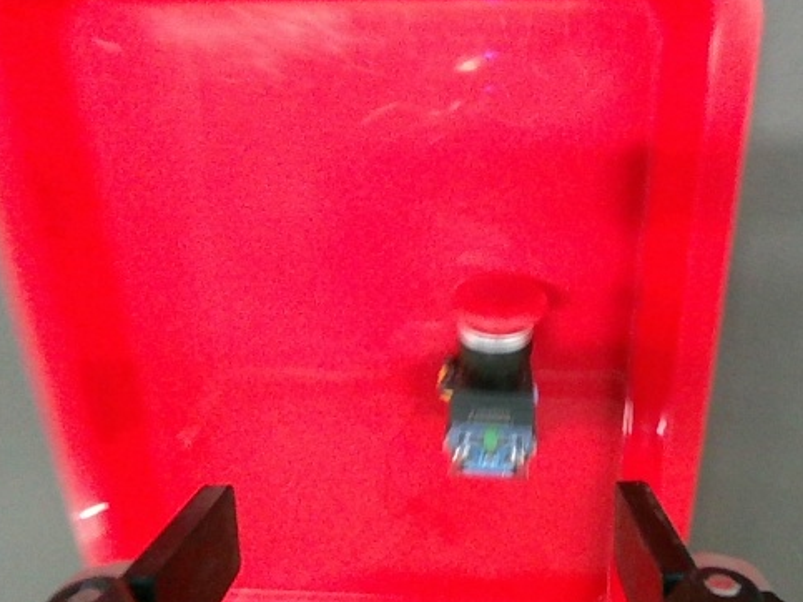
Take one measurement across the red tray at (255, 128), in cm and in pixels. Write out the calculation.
Actual span: about 26.7 cm
Opposite edges: (10, 291), (723, 284)
Apparent span = sqrt((723 - 10)^2 + (291 - 284)^2) = 713 px
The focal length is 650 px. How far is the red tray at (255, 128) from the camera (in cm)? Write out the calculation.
Distance = focal length * actual span / apparent span = 650 * 26.7 / 713 = 24.3 cm
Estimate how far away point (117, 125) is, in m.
0.247
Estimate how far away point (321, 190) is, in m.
0.253
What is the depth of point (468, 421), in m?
0.255
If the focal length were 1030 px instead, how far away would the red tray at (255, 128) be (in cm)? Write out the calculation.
Distance = focal length * actual span / apparent span = 1030 * 26.7 / 713 = 38.6 cm
